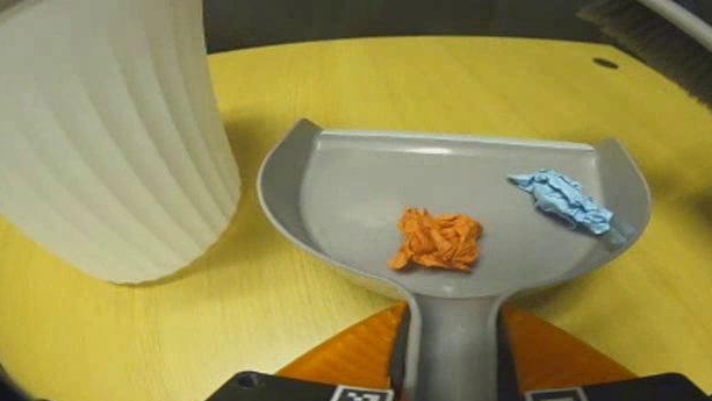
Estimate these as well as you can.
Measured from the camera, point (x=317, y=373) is 0.097m away.
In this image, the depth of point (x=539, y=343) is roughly 0.099m.
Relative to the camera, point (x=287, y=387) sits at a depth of 0.082m.
